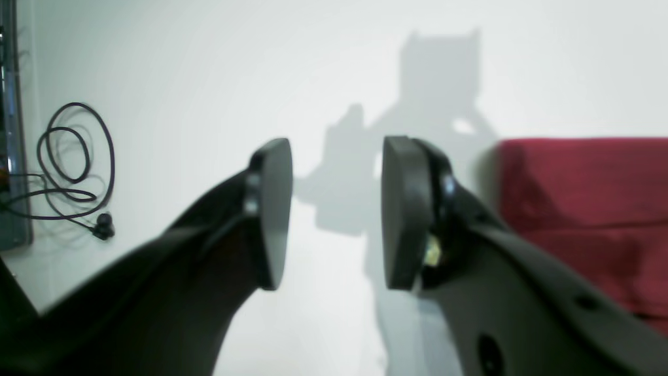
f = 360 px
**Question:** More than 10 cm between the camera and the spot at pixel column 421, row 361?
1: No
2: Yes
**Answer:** 2: Yes

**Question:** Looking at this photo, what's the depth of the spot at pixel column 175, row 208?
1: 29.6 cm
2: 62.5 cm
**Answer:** 1: 29.6 cm

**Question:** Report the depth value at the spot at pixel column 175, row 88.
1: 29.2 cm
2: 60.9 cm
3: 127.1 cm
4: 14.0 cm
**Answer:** 1: 29.2 cm

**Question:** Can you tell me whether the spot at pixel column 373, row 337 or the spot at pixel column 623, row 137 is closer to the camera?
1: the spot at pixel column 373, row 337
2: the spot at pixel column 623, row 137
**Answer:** 2: the spot at pixel column 623, row 137

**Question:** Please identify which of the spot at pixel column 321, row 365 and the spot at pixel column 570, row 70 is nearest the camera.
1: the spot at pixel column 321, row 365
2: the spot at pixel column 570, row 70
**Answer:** 2: the spot at pixel column 570, row 70

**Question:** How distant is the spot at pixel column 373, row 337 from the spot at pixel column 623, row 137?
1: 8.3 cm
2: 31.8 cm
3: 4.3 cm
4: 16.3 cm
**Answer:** 4: 16.3 cm

